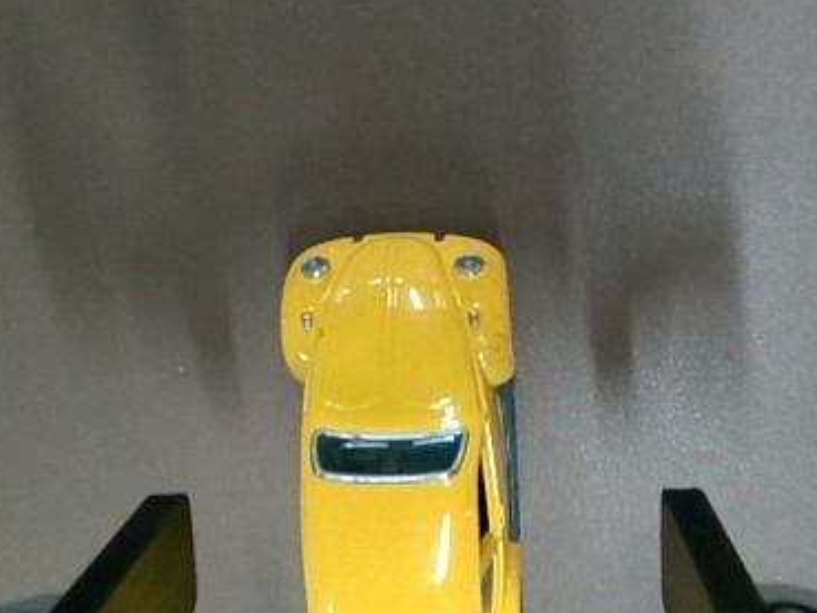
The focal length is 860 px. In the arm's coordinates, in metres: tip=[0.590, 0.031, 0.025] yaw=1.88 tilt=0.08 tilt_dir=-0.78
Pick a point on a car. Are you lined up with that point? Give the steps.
Car: at (406, 468)
Where the gripper would land: (429, 507)
Offset right in the image ~ -0.002 m
Offset up in the image ~ 0.012 m
Image right, in the arm's axes = (cos(yaw), sin(yaw)) = (cos(1.88), sin(1.88)) = (-0.304, 0.953)
Image up, in the arm's axes = (-sin(yaw), cos(yaw)) = (-0.953, -0.304)
Move = offset right * image right + offset up * image up = -0.002 * (-0.304, 0.953) + 0.012 * (-0.953, -0.304) = (-0.011, -0.006) m
New position = tip + move = (0.590, 0.031) + (-0.011, -0.006) = (0.579, 0.025) m
Length of the move = sqrt((-0.011)**2 + (-0.006)**2) = 0.013 m
Lined up (within 0.02 m)? 0.013 < 0.02, so yes
